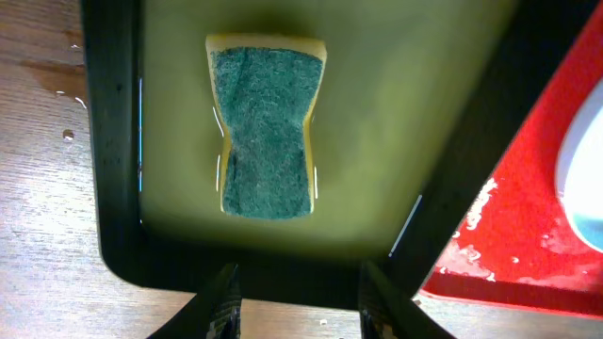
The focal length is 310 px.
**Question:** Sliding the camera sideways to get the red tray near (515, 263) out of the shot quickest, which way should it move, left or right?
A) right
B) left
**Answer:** B) left

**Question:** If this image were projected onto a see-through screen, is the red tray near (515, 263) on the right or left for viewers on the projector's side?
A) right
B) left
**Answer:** A) right

